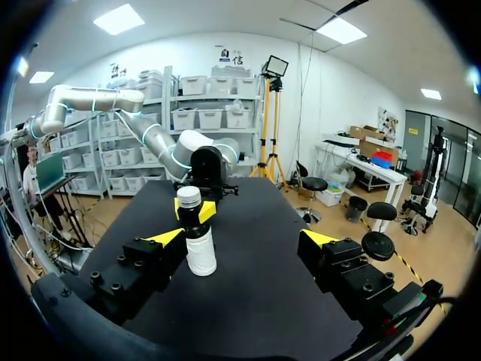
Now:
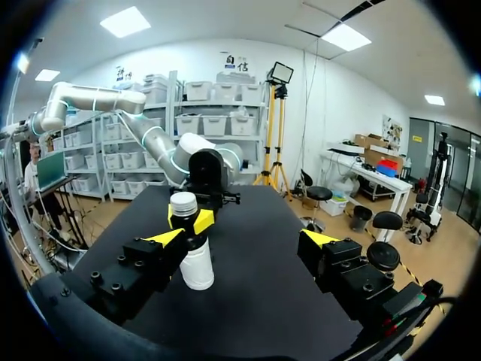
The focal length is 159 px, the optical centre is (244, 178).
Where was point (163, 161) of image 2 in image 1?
[164, 157]
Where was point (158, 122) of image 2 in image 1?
[154, 117]
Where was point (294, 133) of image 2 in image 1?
[289, 125]
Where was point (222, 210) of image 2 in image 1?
[222, 201]
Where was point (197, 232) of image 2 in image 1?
[201, 221]
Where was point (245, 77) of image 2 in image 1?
[240, 71]
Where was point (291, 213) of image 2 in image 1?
[287, 205]
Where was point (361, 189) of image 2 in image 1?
[356, 179]
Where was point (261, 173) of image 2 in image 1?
[258, 165]
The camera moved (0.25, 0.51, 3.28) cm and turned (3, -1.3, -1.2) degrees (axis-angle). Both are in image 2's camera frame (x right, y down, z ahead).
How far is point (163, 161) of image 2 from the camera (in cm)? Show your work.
Same point in image 1: (164, 157)
Lens distortion: too large to triangulate
Depth ≈ 47.2 cm
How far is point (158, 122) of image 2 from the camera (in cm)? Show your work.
Same point in image 1: (154, 117)
Lens distortion: too large to triangulate
Depth ≈ 160.5 cm
